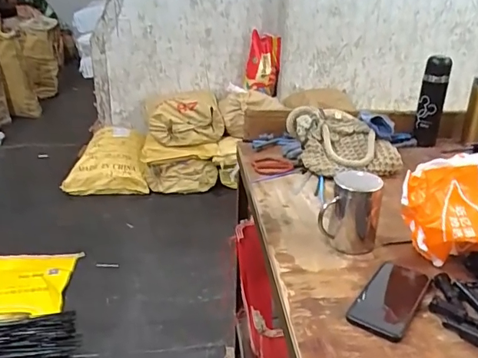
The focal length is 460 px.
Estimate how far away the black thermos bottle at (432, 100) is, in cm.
121.7
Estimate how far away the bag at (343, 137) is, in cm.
109.8
